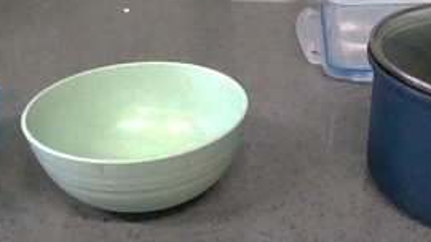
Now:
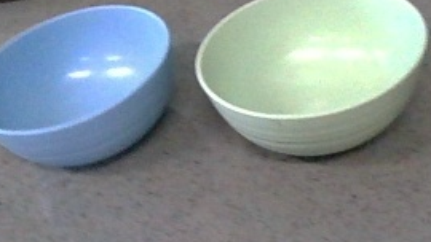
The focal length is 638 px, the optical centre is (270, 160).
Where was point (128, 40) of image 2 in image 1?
out of view
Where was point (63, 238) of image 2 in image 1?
out of view
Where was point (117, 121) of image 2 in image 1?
out of view
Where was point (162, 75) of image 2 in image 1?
out of view
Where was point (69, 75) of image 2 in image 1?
out of view
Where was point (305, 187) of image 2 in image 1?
out of view
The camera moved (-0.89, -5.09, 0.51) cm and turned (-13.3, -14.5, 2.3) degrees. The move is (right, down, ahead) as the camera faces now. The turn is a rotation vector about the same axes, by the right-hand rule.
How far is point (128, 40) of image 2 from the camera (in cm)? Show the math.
Same point in image 1: out of view, so can't triangulate
Depth ≈ 43.6 cm
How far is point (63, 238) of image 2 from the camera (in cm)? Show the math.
Same point in image 1: out of view, so can't triangulate
Depth ≈ 36.2 cm
